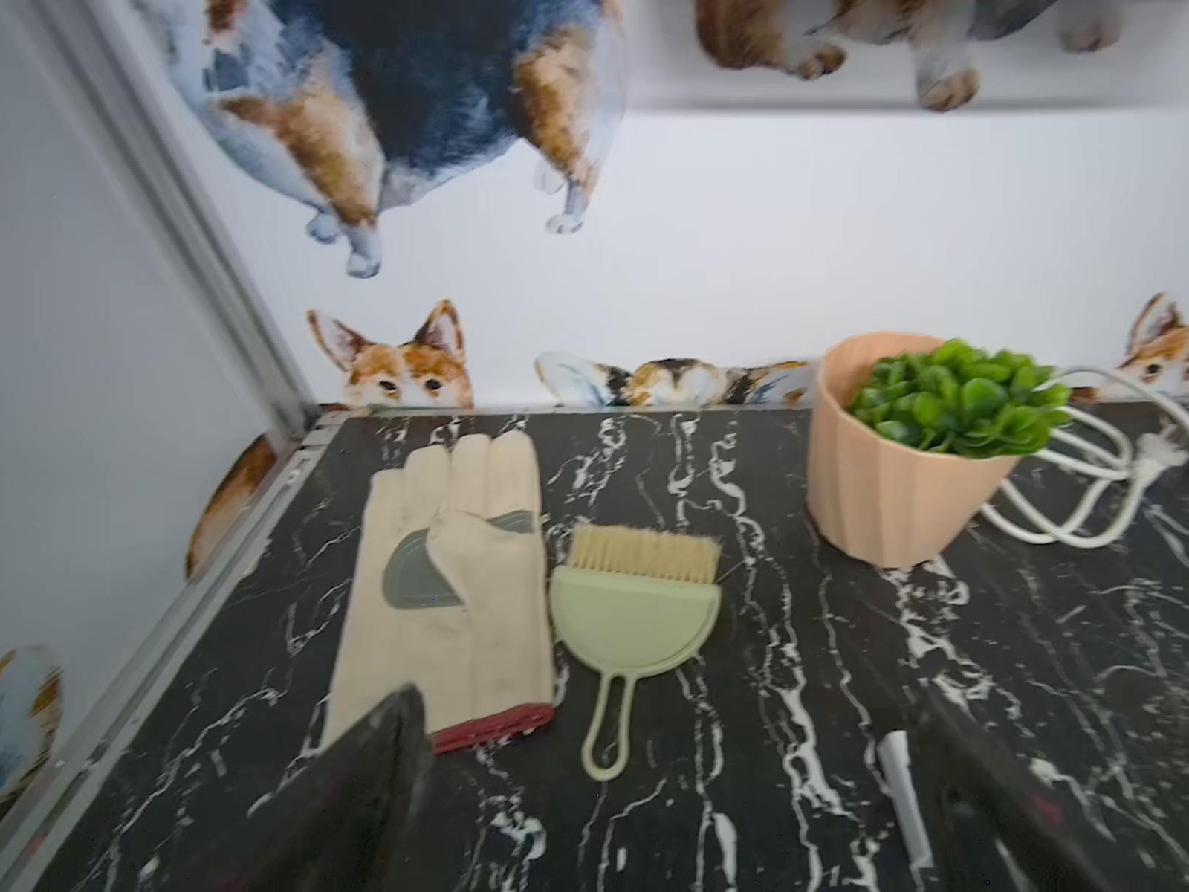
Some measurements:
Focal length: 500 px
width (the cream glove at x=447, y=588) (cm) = 13.3
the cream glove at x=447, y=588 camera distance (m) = 0.347
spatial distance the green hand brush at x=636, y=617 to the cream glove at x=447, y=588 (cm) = 13.3
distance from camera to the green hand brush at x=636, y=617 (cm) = 33.7
